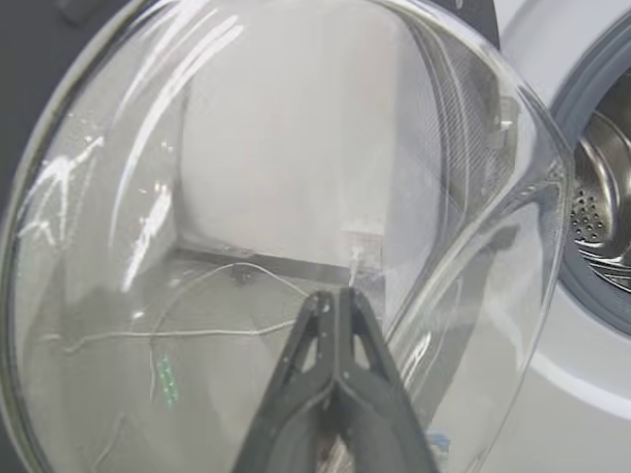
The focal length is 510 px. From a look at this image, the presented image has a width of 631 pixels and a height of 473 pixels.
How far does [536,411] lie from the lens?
0.528 m

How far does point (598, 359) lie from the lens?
1.638 feet

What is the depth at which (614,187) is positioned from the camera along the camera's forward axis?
775 mm

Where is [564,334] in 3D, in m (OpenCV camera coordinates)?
(0.256, 0.102, 0.504)

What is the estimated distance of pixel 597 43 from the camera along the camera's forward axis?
0.411m

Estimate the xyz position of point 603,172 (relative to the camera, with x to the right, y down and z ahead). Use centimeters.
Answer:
(44.8, -10.0, 77.1)

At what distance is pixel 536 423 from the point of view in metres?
0.535

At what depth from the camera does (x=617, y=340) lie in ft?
1.596

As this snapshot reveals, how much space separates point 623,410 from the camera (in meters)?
0.496

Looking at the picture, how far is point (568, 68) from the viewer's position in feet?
1.394

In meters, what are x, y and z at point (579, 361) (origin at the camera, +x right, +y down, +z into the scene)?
(0.276, 0.131, 0.507)

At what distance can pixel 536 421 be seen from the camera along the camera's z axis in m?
0.533
